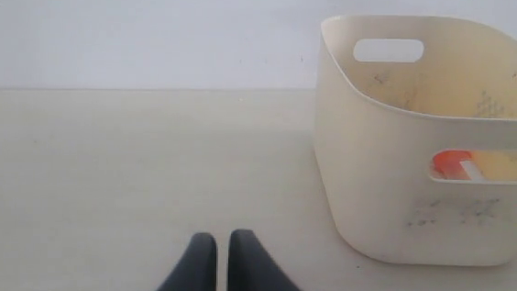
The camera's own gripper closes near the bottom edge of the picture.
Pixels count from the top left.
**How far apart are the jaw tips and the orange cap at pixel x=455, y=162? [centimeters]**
42.9 centimeters

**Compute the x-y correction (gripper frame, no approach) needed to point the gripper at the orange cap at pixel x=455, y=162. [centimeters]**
24.0 centimeters to the right, 9.2 centimeters down

